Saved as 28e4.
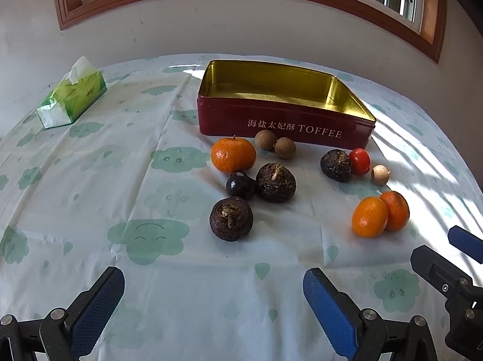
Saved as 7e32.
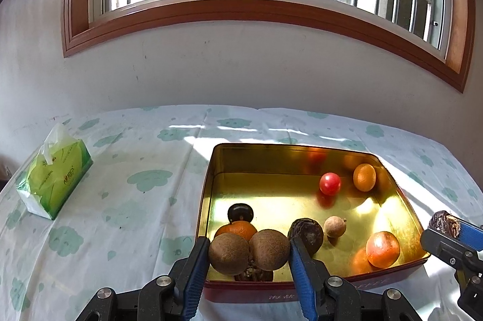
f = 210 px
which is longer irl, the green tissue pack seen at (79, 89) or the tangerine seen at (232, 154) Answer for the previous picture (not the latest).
The green tissue pack
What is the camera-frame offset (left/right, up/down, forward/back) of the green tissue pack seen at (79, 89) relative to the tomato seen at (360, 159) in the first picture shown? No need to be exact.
Left: 42 cm, up: 17 cm and forward: 10 cm
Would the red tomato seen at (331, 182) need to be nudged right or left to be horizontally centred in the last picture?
Left
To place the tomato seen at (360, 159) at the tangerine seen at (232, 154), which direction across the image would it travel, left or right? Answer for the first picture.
Left
